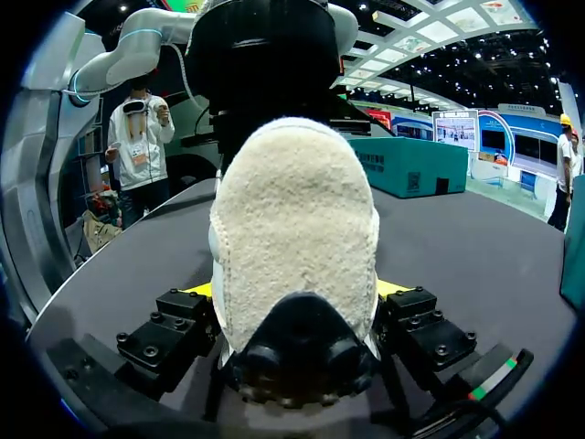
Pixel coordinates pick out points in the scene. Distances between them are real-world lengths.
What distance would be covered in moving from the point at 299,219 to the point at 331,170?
0.062 feet

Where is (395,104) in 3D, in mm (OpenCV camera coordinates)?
(3533, -3777, 5532)

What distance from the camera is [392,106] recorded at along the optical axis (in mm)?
5535

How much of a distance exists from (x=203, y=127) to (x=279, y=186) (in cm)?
274.6

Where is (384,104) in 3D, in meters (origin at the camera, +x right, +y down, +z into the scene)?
(3.076, -3.699, 5.561)

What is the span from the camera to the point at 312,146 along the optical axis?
60 mm

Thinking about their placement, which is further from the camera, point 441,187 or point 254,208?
point 441,187

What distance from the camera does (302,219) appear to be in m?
0.061

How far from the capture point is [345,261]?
0.061 m

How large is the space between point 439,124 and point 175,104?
733.6cm

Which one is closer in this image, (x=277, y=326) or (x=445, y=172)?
(x=277, y=326)

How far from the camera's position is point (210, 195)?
0.546 metres

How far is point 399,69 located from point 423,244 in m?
7.015

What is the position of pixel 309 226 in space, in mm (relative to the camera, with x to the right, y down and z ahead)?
(4, 5, 61)

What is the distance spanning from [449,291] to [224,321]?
179 mm

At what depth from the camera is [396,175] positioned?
1.337 feet

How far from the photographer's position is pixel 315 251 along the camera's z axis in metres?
0.060

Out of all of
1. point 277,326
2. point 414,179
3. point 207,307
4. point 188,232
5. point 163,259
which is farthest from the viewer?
point 414,179

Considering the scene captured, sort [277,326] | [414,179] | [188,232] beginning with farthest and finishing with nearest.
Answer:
[414,179] > [188,232] > [277,326]

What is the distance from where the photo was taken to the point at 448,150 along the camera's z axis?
38.1 cm

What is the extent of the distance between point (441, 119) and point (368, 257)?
7502 millimetres

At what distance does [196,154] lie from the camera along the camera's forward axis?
7.452 ft
